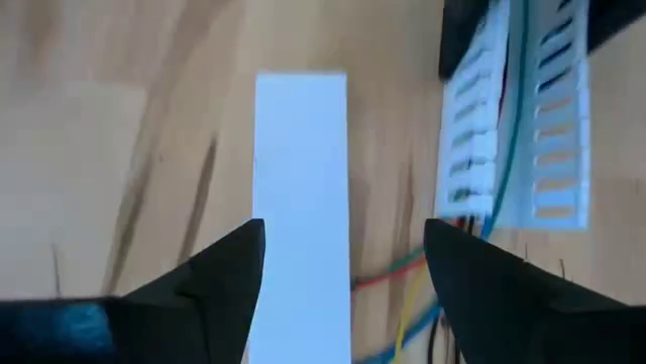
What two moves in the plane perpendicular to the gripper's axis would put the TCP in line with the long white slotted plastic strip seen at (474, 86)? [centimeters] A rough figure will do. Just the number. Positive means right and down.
7, -4
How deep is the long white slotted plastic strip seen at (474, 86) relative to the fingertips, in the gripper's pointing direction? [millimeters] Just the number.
73
